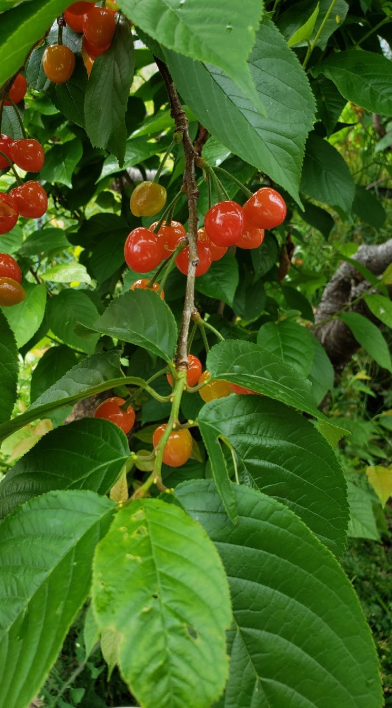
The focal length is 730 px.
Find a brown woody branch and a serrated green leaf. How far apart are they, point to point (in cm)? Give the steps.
Brown woody branch: pixel (192, 209), depth ≈ 31.9 cm
Serrated green leaf: pixel (240, 113), depth ≈ 30.6 cm
Offset across the image ≈ 4.3 cm
Depth offset = 31.9 - 30.6 = 1.3 cm
Distance = √(offset across the image² + depth offset²) = √(4.3² + 1.3²) = 4.5 cm
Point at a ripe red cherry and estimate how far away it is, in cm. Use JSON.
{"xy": [224, 223], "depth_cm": 34.6}
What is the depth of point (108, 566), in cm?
22.6
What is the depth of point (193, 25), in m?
0.242
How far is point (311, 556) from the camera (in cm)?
25.4
